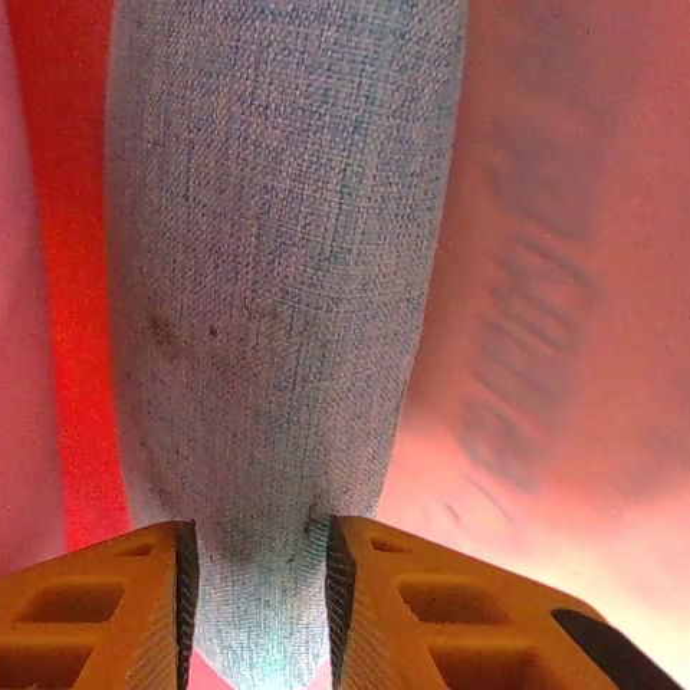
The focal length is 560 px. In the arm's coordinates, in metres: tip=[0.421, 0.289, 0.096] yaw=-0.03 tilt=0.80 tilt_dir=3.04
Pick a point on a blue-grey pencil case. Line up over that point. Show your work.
Blue-grey pencil case: at (278, 288)
Going straight down, the gripper lands at: (271, 556)
Gap right in the picture ~ 0.000 m
Gap up in the picture ~ 0.047 m
Picture right, in the arm's axes = (cos(yaw), sin(yaw)) = (cos(-0.03), sin(-0.03)) = (1.000, -0.030)
Picture up, in the arm's axes = (-sin(yaw), cos(yaw)) = (0.030, 1.000)
Move = gap right * picture right + gap up * picture up = 0.000 * (1.000, -0.030) + 0.047 * (0.030, 1.000) = (0.001, 0.047) m
Target = tip + move = (0.421, 0.289) + (0.001, 0.047) = (0.422, 0.336) m
Distance to move = sqrt(0.001**2 + 0.047**2) = 0.047 m
Lined up already (within 0.02 m)? 0.047 >= 0.02, so no
